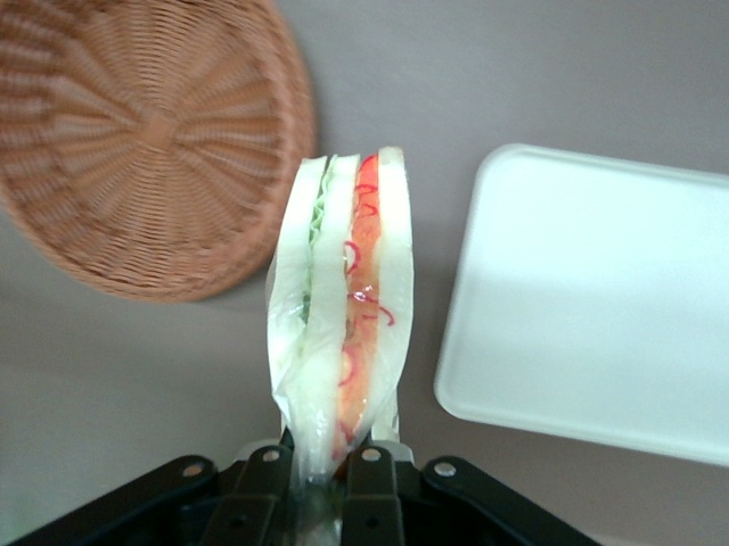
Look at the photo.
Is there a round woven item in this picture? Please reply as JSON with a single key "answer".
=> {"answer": "yes"}
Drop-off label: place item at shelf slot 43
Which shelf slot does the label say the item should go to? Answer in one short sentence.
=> The item should go to shelf slot 43.
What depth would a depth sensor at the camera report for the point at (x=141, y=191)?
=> approximately 16.2 inches
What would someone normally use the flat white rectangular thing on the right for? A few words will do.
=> Holding or serving food
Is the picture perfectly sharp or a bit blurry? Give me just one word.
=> Blurry
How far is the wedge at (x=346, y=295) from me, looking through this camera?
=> approximately 5.8 inches
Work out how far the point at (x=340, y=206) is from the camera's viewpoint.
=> approximately 6.8 inches
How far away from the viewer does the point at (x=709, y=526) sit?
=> approximately 18.2 inches
